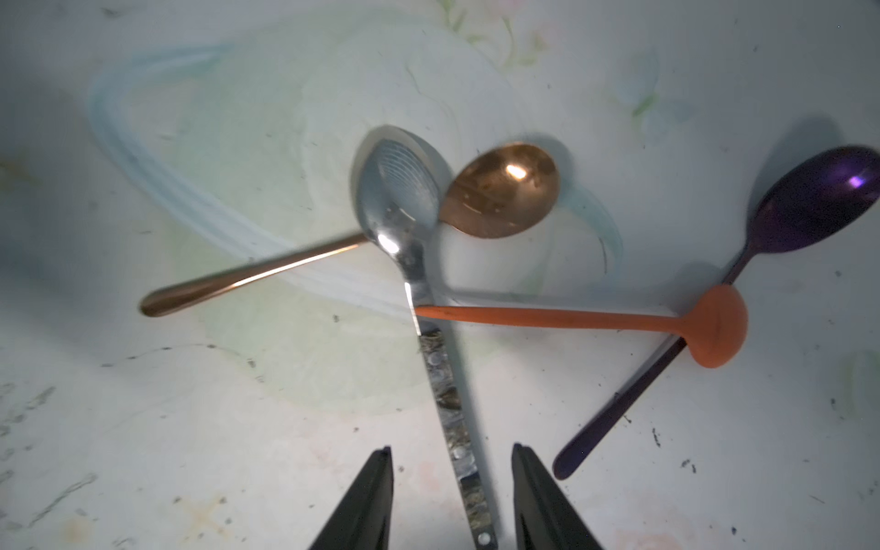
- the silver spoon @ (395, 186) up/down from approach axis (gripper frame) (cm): up 5.7
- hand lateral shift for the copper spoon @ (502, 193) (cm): right 2.9
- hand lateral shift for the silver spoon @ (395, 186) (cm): left 2.4
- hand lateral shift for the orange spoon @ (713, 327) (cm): right 14.0
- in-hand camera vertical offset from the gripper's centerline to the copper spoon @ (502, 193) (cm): up 5.6
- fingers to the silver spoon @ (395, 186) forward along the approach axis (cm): 9.9
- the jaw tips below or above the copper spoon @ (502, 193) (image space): below
